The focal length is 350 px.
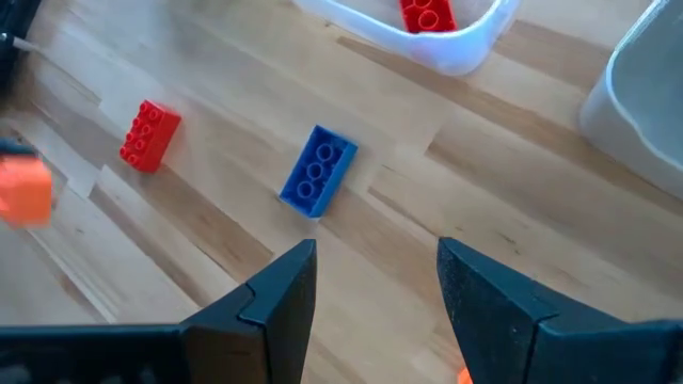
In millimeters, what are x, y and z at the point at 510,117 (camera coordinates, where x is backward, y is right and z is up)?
(-241, 113, 53)

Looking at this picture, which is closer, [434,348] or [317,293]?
[434,348]

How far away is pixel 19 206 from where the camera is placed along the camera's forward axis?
226 millimetres

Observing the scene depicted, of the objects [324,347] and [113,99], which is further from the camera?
[113,99]

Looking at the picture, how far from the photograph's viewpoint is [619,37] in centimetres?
22.2

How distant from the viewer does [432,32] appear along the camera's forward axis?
0.778 feet

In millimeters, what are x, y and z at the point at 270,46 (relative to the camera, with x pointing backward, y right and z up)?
(-309, -70, 132)

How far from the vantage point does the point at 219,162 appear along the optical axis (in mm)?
321

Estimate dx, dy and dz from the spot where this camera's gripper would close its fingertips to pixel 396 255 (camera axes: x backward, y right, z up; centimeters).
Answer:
(-15.3, 2.5, -2.8)

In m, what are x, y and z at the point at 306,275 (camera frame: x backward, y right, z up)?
(-0.087, -0.011, -0.021)

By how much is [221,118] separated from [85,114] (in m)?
0.192

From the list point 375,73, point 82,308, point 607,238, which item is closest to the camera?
point 607,238

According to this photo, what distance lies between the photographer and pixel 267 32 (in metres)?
0.311

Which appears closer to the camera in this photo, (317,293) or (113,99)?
(317,293)

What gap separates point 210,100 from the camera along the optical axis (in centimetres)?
32.9

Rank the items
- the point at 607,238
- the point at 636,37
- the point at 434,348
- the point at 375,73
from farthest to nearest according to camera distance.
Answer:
the point at 375,73 > the point at 434,348 > the point at 607,238 > the point at 636,37

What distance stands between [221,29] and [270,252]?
217 mm

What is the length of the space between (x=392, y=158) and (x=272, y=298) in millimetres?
211

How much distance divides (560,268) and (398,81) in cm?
17.5

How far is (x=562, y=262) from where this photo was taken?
8.88 inches

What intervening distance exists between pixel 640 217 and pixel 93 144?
1.640 ft

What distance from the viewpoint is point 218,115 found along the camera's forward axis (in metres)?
0.325

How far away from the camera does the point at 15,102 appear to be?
1.422 feet

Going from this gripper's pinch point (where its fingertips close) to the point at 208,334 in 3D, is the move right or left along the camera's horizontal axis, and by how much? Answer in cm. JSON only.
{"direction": "left", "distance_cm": 2.7}

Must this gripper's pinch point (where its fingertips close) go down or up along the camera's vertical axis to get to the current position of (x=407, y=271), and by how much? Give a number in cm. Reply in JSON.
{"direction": "down", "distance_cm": 4.0}

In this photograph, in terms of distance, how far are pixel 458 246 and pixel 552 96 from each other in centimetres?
19.0

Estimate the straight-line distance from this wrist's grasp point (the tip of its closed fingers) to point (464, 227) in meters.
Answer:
0.156
